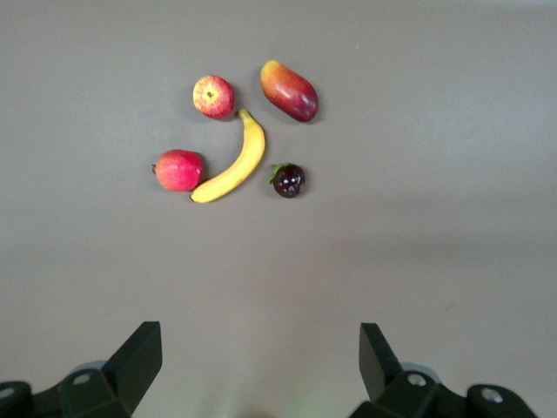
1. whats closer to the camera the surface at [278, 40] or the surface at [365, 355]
The surface at [365, 355]
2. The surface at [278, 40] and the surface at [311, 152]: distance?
207 mm
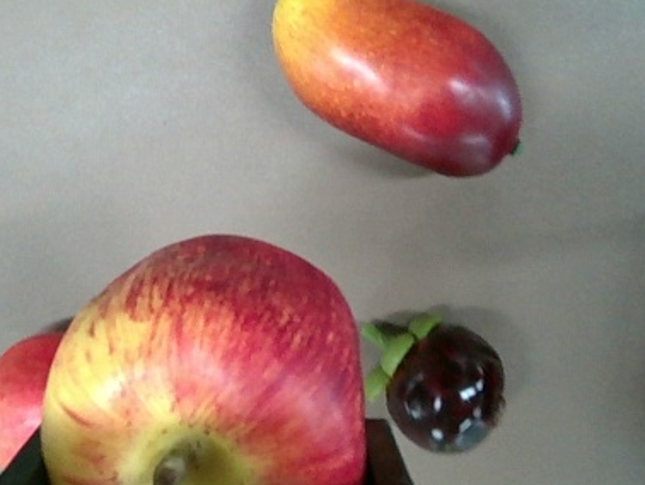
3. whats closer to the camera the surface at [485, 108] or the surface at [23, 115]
The surface at [485, 108]
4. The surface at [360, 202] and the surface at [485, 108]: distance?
87 mm
